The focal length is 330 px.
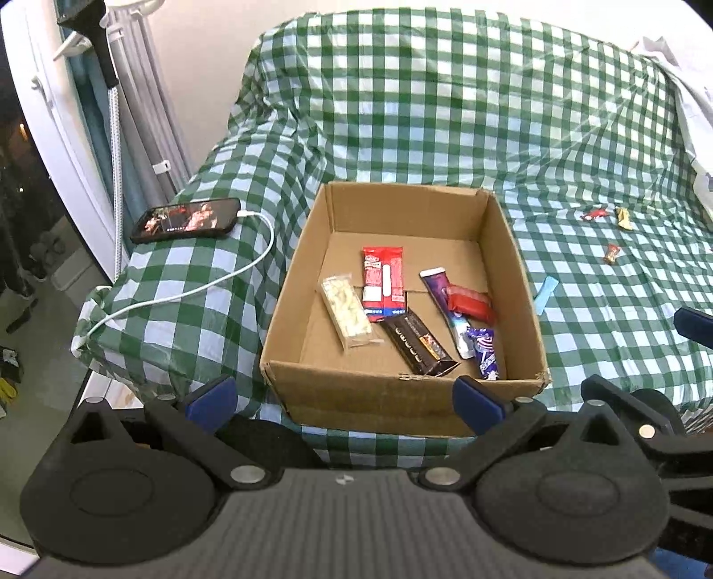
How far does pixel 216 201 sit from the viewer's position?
42.8 centimetres

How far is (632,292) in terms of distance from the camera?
454mm

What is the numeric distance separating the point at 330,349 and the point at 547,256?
0.437 metres

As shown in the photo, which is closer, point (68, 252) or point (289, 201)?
point (289, 201)

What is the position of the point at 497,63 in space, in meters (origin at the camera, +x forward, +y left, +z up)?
(0.561, -0.343, 0.536)

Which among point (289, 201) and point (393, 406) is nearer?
point (393, 406)

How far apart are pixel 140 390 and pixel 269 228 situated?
11.60 inches

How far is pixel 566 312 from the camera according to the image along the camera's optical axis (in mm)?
449

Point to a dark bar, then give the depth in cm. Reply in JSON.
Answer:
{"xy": [419, 348], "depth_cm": 39.0}

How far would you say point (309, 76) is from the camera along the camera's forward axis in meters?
0.624

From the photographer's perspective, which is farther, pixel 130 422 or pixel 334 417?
pixel 334 417

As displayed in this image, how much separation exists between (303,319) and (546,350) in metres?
0.344

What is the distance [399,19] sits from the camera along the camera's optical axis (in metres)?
0.537

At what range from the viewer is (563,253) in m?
0.540

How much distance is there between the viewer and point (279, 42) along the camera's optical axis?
58.2 cm

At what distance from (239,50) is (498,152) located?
75.6 cm

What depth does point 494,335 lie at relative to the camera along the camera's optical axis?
16.10 inches

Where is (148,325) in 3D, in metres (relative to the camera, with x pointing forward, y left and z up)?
(0.295, 0.203, -0.029)

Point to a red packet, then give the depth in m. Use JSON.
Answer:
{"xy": [384, 285], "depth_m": 0.469}

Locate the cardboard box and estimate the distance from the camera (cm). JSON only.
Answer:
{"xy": [401, 383], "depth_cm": 28.2}

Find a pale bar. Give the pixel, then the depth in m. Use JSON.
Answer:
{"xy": [346, 313], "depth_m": 0.423}
